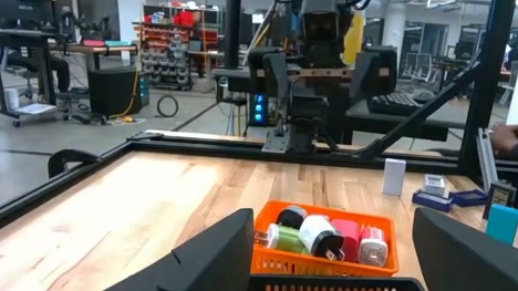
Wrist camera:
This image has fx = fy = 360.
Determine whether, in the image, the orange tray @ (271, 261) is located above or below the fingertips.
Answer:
Below.
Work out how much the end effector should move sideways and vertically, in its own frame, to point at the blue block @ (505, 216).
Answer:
0.247m right, 0.170m down.
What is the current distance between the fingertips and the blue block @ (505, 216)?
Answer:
0.429m.
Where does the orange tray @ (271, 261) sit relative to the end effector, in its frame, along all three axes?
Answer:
0.040m left, 0.152m down, 0.188m forward.
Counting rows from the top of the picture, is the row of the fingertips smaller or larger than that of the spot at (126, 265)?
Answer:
Smaller.
